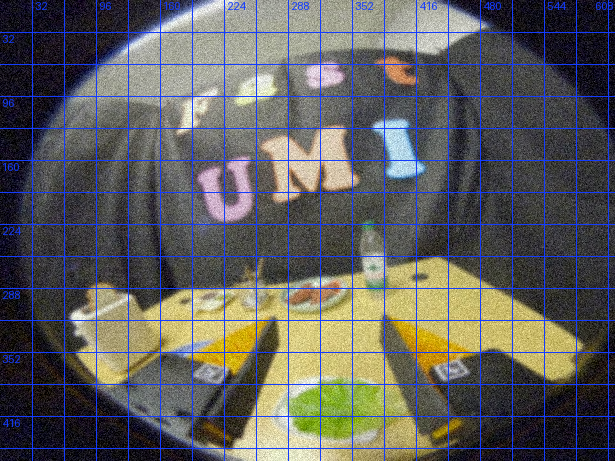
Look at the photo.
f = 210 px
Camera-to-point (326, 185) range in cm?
85.8
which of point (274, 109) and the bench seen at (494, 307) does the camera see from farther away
point (274, 109)
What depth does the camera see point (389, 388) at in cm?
19.7
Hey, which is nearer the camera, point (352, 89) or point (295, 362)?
point (295, 362)
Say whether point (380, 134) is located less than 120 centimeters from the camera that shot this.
Yes
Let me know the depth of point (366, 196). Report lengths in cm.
83.4
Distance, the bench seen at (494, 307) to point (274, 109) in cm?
118.9
